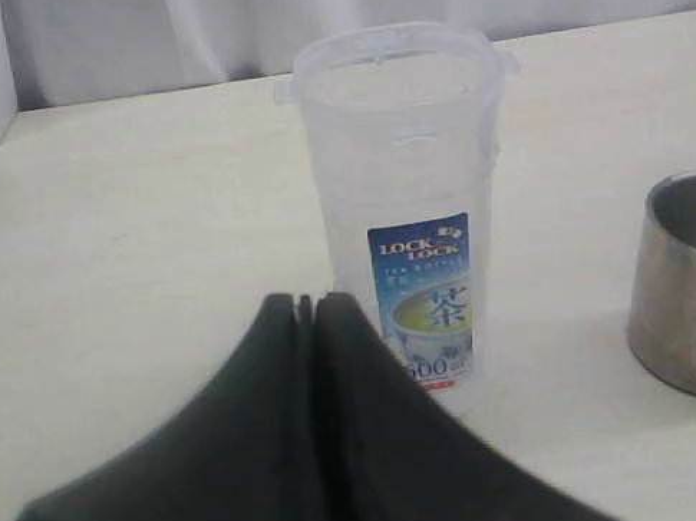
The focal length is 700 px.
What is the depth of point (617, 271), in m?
0.394
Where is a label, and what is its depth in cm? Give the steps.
Pixel: (422, 271)
Edges: (379, 311), (471, 298)
Size in pixels = √((471 - 379)² + (311 - 298)²) = 93 px
Physical size ≈ 3.9 cm
Distance from the camera = focal length × physical size / size in pixels = 700 × 3.9 / 93 = 29.4 cm
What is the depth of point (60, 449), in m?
0.339
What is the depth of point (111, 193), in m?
0.533
